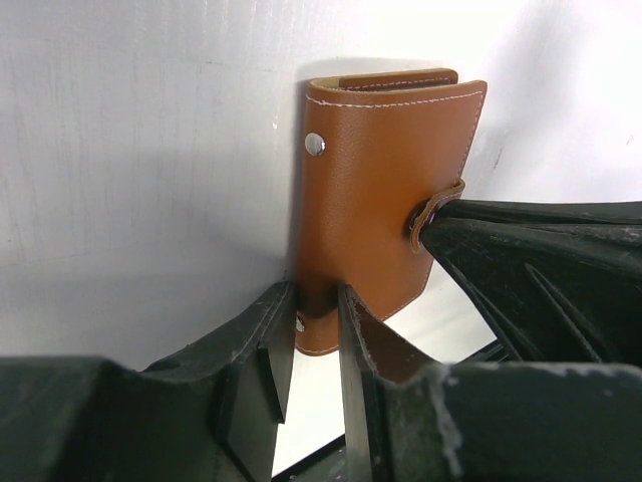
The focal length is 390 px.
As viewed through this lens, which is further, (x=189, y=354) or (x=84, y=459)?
(x=189, y=354)

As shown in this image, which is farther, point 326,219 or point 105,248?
point 326,219

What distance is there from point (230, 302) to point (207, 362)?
0.207ft

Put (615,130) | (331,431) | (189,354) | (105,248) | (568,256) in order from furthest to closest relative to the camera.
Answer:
(615,130) → (331,431) → (568,256) → (105,248) → (189,354)

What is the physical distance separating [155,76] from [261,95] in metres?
0.028

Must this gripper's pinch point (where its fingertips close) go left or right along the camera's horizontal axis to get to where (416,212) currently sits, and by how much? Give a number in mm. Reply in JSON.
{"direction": "right", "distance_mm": 40}

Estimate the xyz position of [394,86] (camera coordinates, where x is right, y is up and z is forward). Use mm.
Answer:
(23, 52, 129)

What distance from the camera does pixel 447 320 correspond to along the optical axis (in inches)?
10.90

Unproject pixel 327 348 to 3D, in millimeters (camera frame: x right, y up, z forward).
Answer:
(1, -44, 167)

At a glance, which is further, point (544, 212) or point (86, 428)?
point (544, 212)

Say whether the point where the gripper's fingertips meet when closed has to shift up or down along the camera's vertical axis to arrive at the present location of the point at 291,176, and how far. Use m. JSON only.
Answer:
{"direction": "up", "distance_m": 0.038}

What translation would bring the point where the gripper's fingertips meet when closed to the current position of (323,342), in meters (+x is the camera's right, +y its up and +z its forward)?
(0.004, -0.024, 0.013)

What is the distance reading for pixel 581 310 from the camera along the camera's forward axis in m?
0.126

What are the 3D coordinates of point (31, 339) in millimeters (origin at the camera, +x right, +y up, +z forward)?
(-75, -24, 99)

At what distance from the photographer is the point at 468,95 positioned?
136 millimetres

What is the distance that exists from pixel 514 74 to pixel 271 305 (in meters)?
0.153

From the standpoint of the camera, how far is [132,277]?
0.108 meters

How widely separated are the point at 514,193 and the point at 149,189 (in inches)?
8.42

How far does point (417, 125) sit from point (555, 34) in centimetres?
11.4

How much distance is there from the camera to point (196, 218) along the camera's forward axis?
0.112 m

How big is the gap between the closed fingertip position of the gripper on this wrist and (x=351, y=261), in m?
0.018

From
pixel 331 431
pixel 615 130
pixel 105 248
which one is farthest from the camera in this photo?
pixel 615 130

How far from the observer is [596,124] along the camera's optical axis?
26.9cm

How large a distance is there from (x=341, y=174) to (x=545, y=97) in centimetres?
15.3

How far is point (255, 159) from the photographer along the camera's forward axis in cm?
11.5

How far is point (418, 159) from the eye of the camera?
5.36 inches

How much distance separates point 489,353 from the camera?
1.286ft
